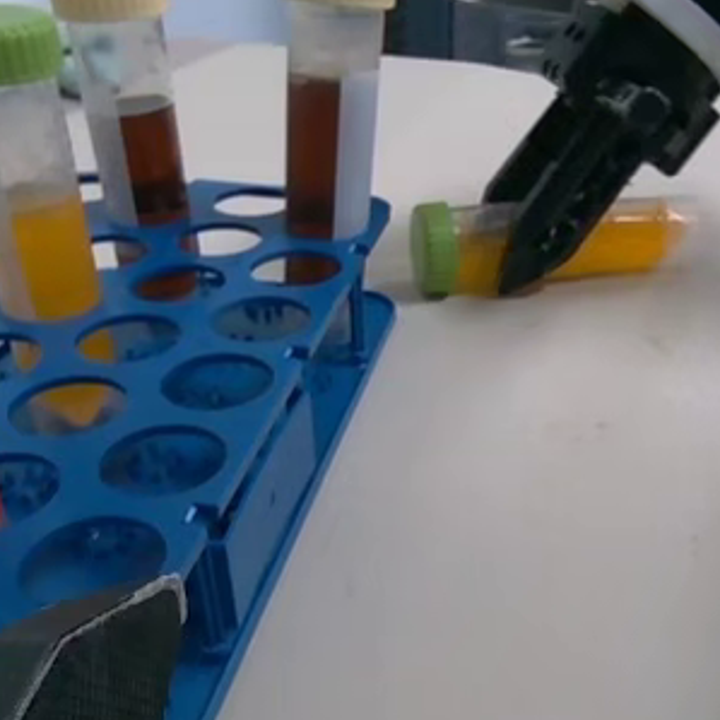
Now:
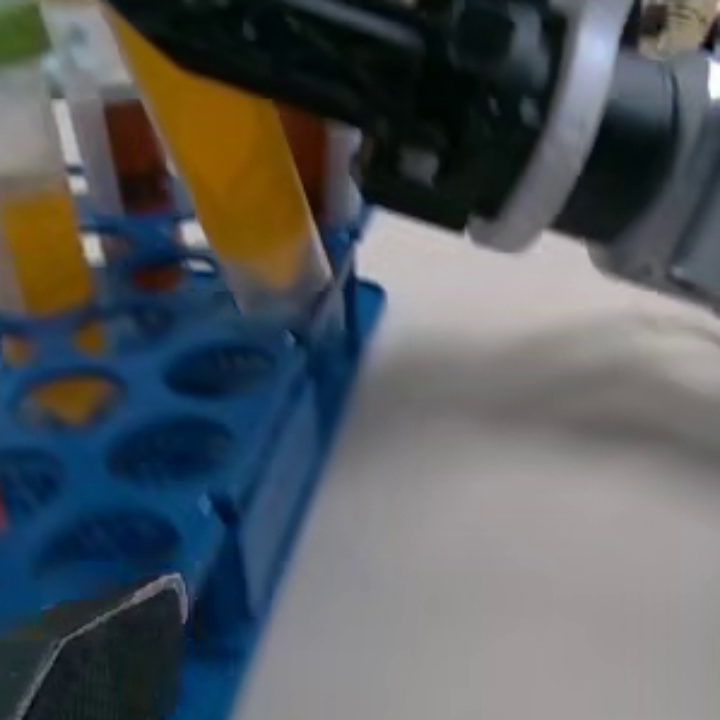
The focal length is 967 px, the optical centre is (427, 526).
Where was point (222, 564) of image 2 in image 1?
[205, 568]
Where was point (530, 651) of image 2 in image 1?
[511, 665]
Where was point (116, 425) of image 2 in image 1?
[113, 431]
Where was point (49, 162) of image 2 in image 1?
[61, 174]
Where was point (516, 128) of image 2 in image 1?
moved
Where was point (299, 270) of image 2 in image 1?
moved
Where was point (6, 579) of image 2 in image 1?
out of view
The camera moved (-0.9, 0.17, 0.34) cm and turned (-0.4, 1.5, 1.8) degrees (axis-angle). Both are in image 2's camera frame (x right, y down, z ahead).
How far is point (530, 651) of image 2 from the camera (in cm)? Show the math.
Same point in image 1: (511, 665)
Lens distortion: small
Without the rotation = (511, 665) rotated by (0.4, -1.5, -1.8) degrees = (490, 656)
Parallax in x = 490 - 530 = -40 px
Pixels from centre = 490 - 427 = 63 px
Depth = (focal length * move right - pixels from centre * move ahead) / parallax = (967 * (-0.9) - 63 * 0.34) / (-40) = (-870.3 - 21.42) / (-40) = -891.72 / (-40) = 22.3 cm
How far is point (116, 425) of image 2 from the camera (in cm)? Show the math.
Same point in image 1: (113, 431)
Lens distortion: small
Without the rotation = (113, 431) rotated by (0.4, -1.5, -1.8) degrees = (82, 434)
Parallax in x = 82 - 116 = -34 px
Pixels from centre = 82 - 427 = -345 px
Depth = (focal length * move right - pixels from centre * move ahead) / parallax = (967 * (-0.9) - (-345) * 0.34) / (-34) = (-870.3 - (-117.3)) / (-34) = -753 / (-34) = 22.1 cm
